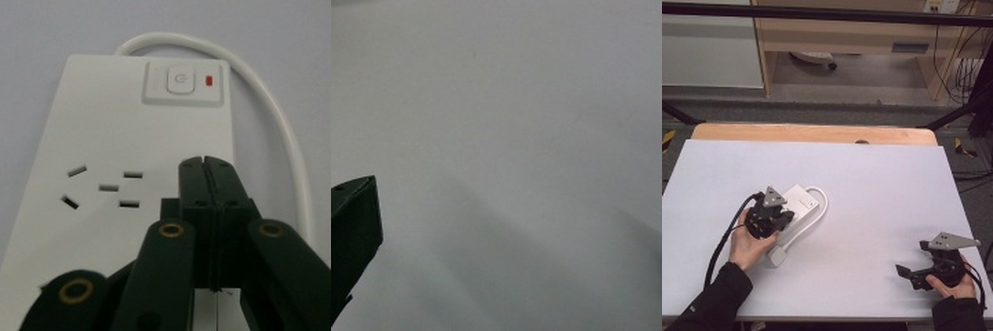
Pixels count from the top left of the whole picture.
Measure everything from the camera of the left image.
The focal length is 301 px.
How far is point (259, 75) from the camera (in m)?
0.18
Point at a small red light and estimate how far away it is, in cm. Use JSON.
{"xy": [210, 80], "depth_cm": 14.7}
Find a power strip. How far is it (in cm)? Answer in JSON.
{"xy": [106, 159], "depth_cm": 12.7}
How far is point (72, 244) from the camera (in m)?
0.11
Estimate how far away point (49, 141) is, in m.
0.13
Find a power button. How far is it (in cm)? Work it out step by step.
Position in the image: (182, 83)
Opposite edges: (167, 79), (193, 79)
Span in pixels = 193 - 167 = 26 px
True span: about 1.3 cm
Distance from the camera = focal length * true span / span in pixels = 301 * 1.3 / 26 = 15.1 cm
